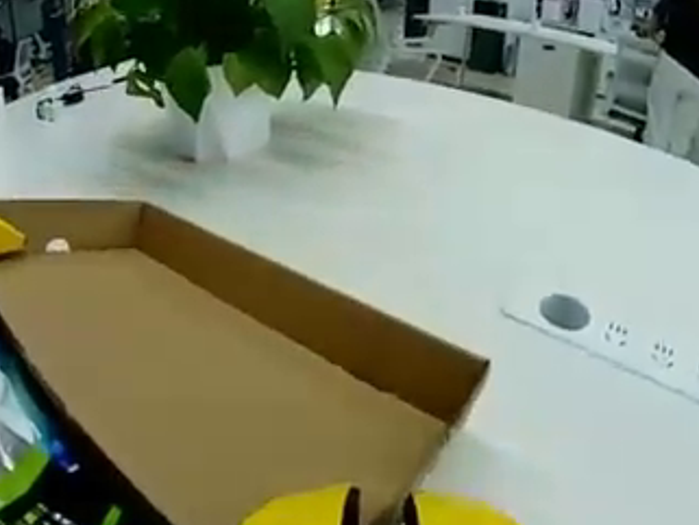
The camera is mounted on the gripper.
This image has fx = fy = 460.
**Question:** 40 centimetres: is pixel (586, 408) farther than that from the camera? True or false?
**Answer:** false

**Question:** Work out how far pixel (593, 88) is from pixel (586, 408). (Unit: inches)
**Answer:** approx. 122.7 inches

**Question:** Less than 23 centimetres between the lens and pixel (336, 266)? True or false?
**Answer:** false

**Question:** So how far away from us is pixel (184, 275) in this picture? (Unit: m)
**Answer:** approx. 0.327 metres

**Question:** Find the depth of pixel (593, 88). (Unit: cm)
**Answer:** approx. 265.5 centimetres

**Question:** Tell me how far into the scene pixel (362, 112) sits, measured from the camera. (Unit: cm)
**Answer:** approx. 73.4 centimetres

